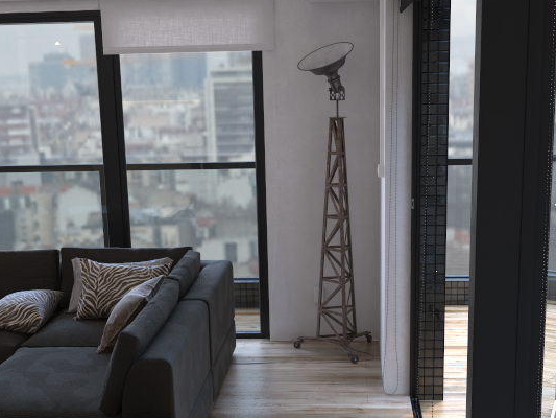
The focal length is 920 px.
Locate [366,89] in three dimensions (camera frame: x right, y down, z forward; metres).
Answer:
(0.53, -0.70, 5.58)

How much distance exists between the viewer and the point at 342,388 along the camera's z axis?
16.2 ft

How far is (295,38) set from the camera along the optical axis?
18.3ft

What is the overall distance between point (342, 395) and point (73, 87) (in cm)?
255

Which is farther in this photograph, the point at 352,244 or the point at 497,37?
the point at 352,244

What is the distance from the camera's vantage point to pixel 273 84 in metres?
5.62

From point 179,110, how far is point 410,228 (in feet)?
5.94

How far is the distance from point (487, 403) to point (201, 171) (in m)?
3.87

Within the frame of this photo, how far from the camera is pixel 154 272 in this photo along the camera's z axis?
5.04 m

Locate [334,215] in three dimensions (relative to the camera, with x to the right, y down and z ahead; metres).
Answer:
(0.33, 0.04, 5.50)

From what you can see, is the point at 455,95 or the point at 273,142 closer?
the point at 273,142

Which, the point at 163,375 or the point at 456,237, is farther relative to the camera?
the point at 456,237

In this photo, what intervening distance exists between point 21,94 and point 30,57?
0.23 meters

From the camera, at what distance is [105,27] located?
18.5 ft

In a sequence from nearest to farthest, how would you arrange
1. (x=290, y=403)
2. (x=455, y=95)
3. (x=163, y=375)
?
1. (x=163, y=375)
2. (x=290, y=403)
3. (x=455, y=95)

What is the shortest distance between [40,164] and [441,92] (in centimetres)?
266

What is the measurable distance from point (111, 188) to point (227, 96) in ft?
3.06

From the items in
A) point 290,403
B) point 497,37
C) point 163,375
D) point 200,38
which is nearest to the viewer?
point 497,37

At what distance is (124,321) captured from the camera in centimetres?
443

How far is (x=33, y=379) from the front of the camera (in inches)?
159

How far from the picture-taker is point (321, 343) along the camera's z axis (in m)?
5.77

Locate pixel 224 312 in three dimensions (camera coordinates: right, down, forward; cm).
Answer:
(-30, 58, 513)

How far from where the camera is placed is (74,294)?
5186 mm
